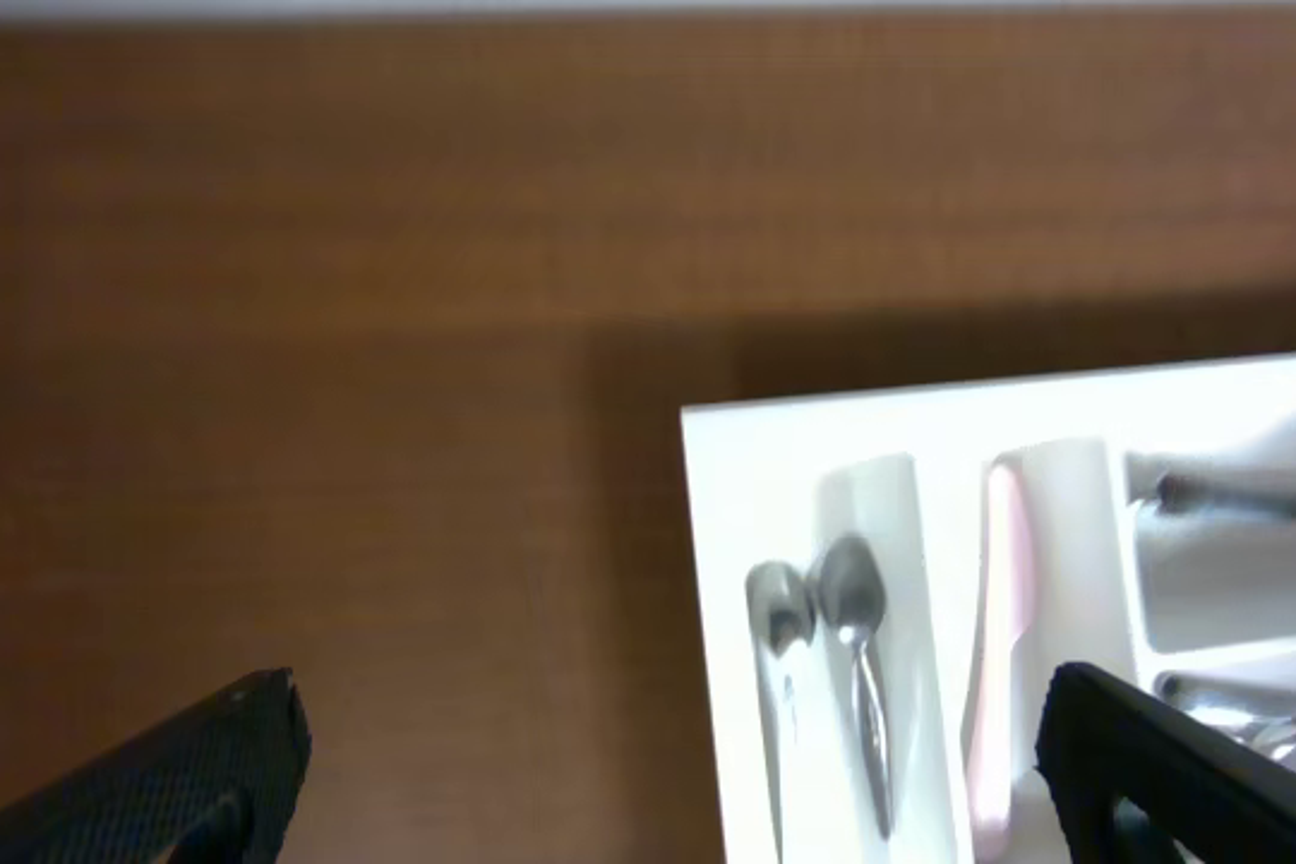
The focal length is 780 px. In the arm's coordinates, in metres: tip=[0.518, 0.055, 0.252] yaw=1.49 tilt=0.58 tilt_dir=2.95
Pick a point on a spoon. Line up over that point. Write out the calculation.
Spoon: at (850, 572)
Spot straight below the gripper: (633, 577)
Offset right in the picture ≈ 0.097 m
Offset up in the picture ≈ 0.004 m
Picture right, in the arm's axes = (cos(yaw), sin(yaw)) = (cos(1.49), sin(1.49)) = (0.081, 0.997)
Picture up, in the arm's axes = (-sin(yaw), cos(yaw)) = (-0.997, 0.081)
Move = offset right × picture right + offset up × picture up = 0.097 × (0.081, 0.997) + 0.004 × (-0.997, 0.081) = (0.004, 0.097) m
New position = tip + move = (0.518, 0.055) + (0.004, 0.097) = (0.522, 0.152) m
Distance to move = √(0.004² + 0.097²) = 0.097 m
Lined up already (within 0.02 m)? 0.097 ≥ 0.02, so no
